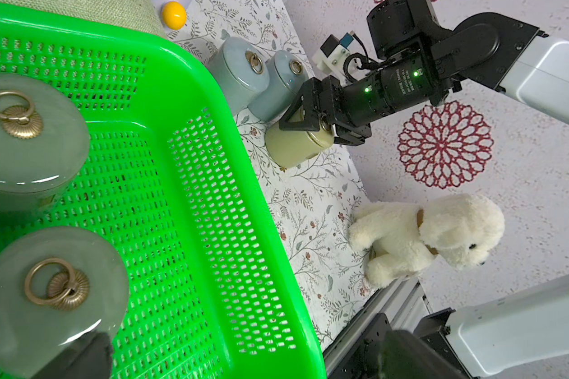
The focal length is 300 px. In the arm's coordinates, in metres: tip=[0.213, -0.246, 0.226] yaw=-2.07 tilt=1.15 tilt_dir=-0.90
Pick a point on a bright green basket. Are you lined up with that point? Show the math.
Bright green basket: pixel (219, 362)
Going straight down, the gripper lands at: (74, 357)
Offset right in the image ≈ 0.138 m
Offset up in the image ≈ -0.003 m
Image right, in the arm's axes = (cos(yaw), sin(yaw)) = (cos(-2.07), sin(-2.07)) = (-0.479, -0.878)
Image up, in the arm's axes = (-sin(yaw), cos(yaw)) = (0.878, -0.479)
Move = offset right * image right + offset up * image up = 0.138 * (-0.479, -0.878) + (-0.003) * (0.878, -0.479) = (-0.069, -0.120) m
Target = tip + move = (0.213, -0.246) + (-0.069, -0.120) = (0.144, -0.366) m
Length of the move = sqrt((-0.069)^2 + (-0.120)^2) = 0.138 m
Lined up (within 0.02 m)? 0.138 >= 0.02, so no
